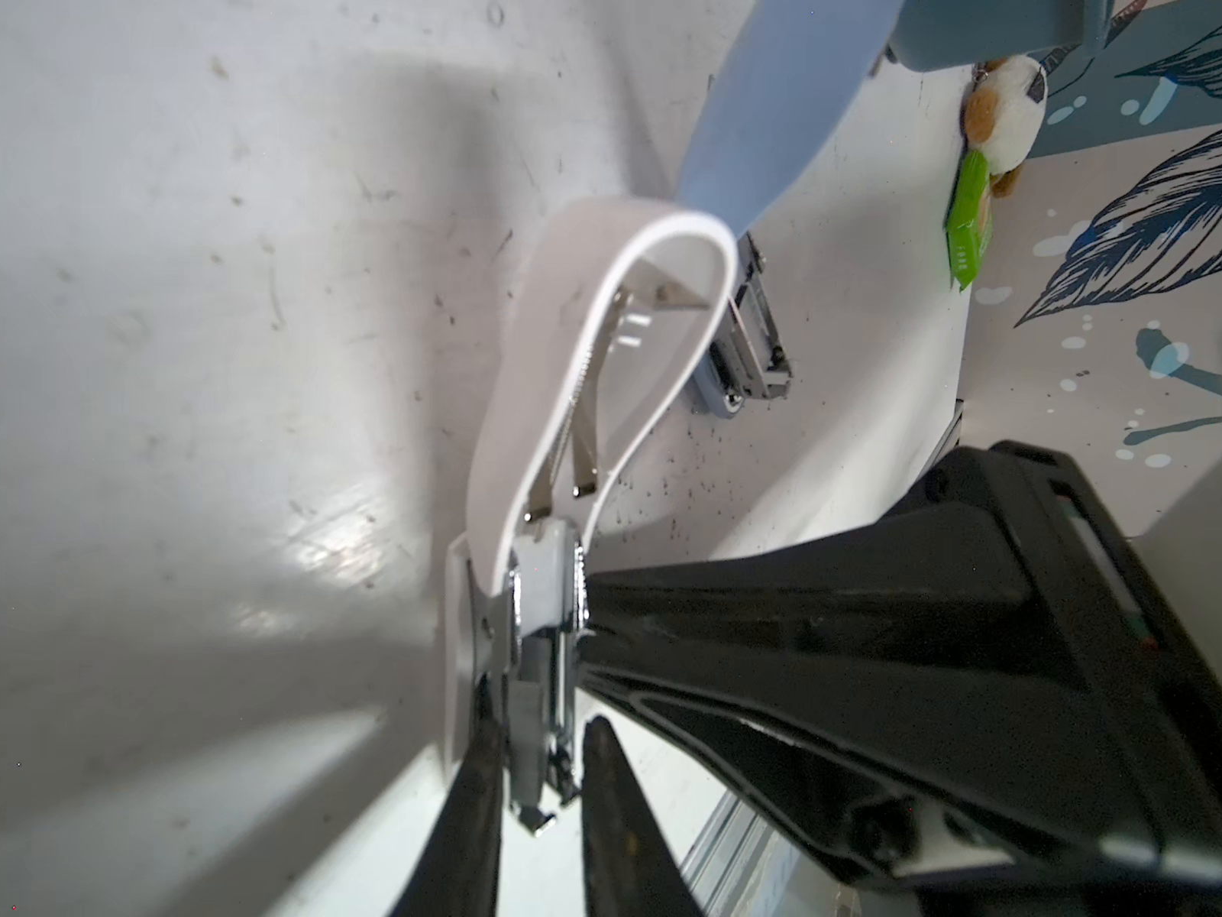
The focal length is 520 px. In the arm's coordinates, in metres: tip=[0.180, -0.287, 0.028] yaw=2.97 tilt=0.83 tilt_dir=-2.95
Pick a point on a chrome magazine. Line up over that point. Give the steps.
Chrome magazine: at (538, 698)
Where the gripper would land: (530, 741)
Error right in the image ≈ 0.003 m
Error up in the image ≈ 0.007 m
Image right, in the arm's axes = (cos(yaw), sin(yaw)) = (cos(2.97), sin(2.97)) = (-0.985, 0.171)
Image up, in the arm's axes = (-sin(yaw), cos(yaw)) = (-0.171, -0.985)
Move = error right × image right + error up × image up = 0.003 × (-0.985, 0.171) + 0.007 × (-0.171, -0.985) = (-0.004, -0.006) m
New position = tip + move = (0.180, -0.287) + (-0.004, -0.006) = (0.176, -0.293) m
Distance to move = √((-0.004)² + (-0.006)²) = 0.007 m
Lined up to begin with (within 0.02 m)? 0.007 < 0.02, so yes
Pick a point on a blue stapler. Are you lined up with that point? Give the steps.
Blue stapler: at (755, 159)
Where the gripper would land: (530, 741)
Error right in the image ≈ 0.027 m
Error up in the image ≈ 0.094 m
Image right, in the arm's axes = (cos(yaw), sin(yaw)) = (cos(2.97), sin(2.97)) = (-0.985, 0.171)
Image up, in the arm's axes = (-sin(yaw), cos(yaw)) = (-0.171, -0.985)
Move = error right × image right + error up × image up = 0.027 × (-0.985, 0.171) + 0.094 × (-0.171, -0.985) = (-0.043, -0.088) m
New position = tip + move = (0.180, -0.287) + (-0.043, -0.088) = (0.137, -0.375) m
Distance to move = √((-0.043)² + (-0.088)²) = 0.098 m
Lined up (within 0.02 m)? 0.098 ≥ 0.02, so no
